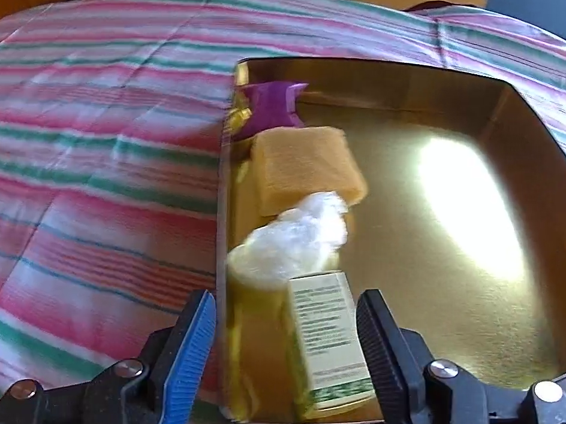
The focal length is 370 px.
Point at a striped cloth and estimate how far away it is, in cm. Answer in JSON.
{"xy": [35, 182], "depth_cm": 25.9}
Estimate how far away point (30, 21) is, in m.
0.478
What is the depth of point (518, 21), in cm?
50.2
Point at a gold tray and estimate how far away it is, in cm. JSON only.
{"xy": [488, 247], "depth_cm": 24.9}
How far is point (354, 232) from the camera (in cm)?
25.0
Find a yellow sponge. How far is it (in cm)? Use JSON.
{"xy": [294, 163], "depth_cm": 23.3}
